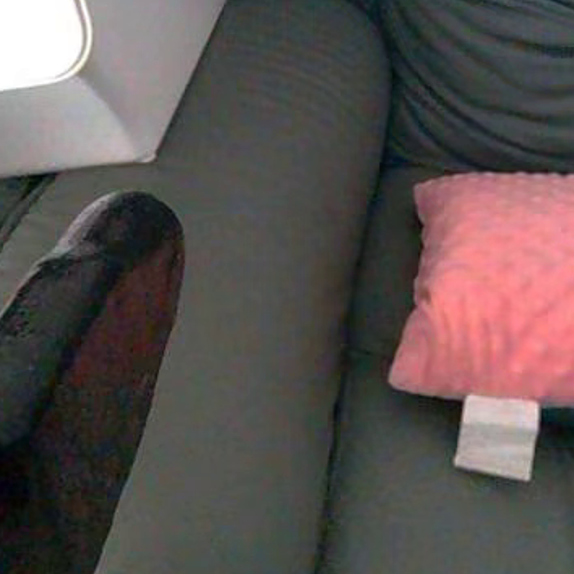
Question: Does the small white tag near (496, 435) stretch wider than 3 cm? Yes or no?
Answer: Yes

